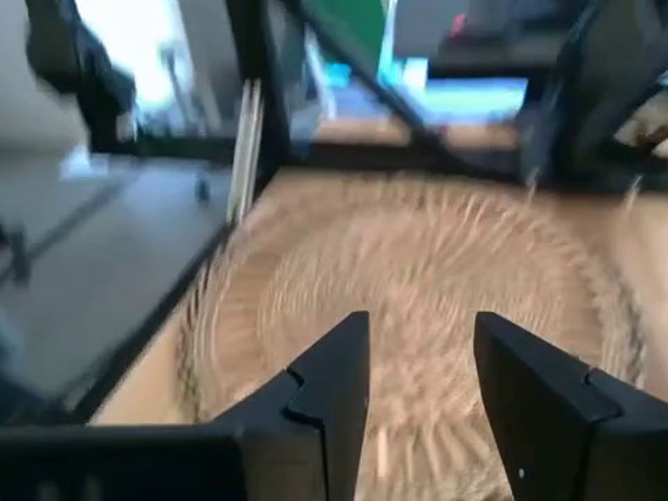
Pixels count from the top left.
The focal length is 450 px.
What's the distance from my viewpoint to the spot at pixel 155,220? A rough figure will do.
Looks like 229 centimeters.
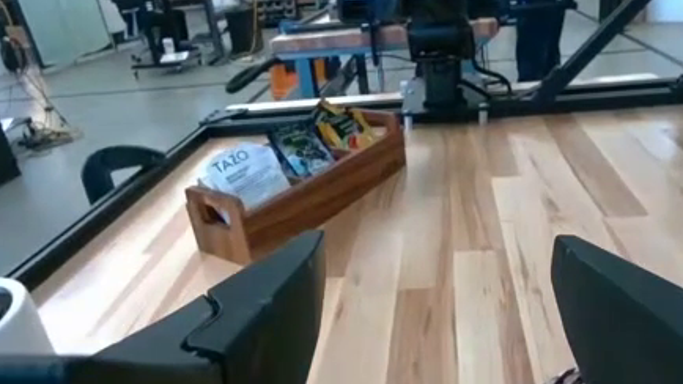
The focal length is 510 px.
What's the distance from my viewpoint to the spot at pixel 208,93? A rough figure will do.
Looks like 394 centimeters.
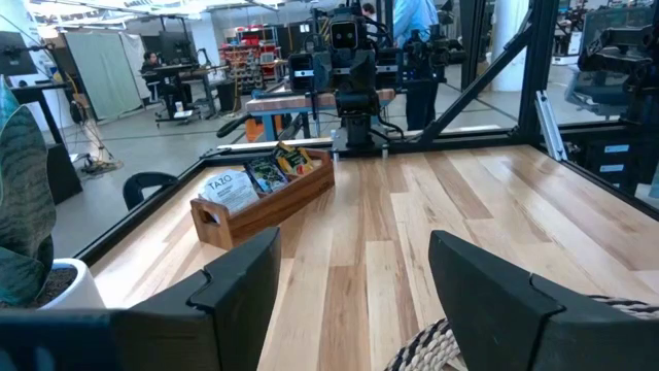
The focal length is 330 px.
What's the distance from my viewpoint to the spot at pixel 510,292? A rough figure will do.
Looks like 7 centimeters.
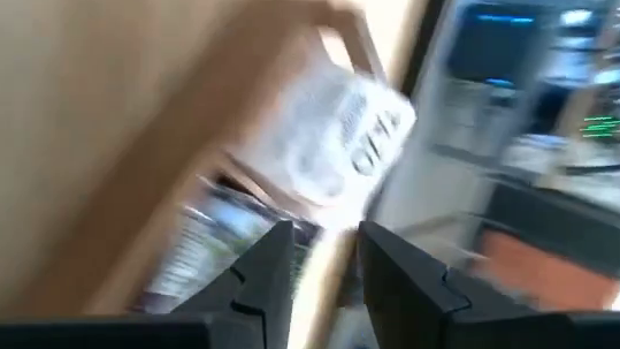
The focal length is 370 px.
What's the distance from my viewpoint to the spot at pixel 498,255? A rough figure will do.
Looks like 364 centimeters.
